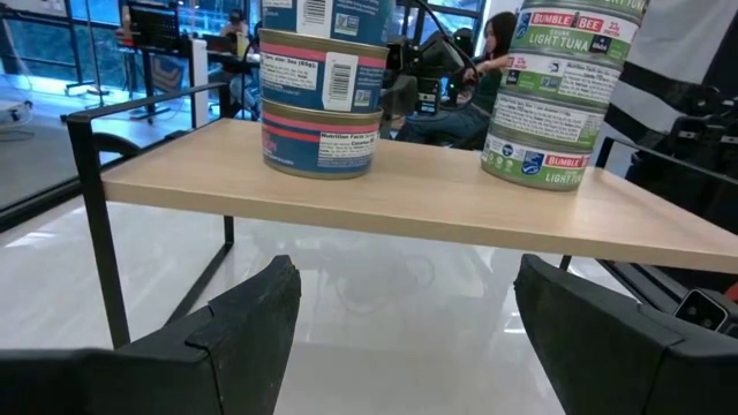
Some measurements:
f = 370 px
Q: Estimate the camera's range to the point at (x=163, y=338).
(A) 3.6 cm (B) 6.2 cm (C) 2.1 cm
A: (B)
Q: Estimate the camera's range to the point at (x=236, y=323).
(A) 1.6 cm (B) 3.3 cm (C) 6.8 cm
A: (C)
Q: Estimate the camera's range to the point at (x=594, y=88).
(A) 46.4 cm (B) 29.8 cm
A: (B)
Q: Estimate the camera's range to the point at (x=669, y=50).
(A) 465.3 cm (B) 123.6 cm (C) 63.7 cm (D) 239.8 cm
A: (D)
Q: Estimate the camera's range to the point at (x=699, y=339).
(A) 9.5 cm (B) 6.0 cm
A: (B)
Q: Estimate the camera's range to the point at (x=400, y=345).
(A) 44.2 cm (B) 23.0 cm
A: (A)
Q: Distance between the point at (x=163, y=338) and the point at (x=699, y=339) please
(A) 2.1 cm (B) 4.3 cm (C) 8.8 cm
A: (C)
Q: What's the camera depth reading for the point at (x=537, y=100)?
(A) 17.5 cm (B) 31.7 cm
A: (B)
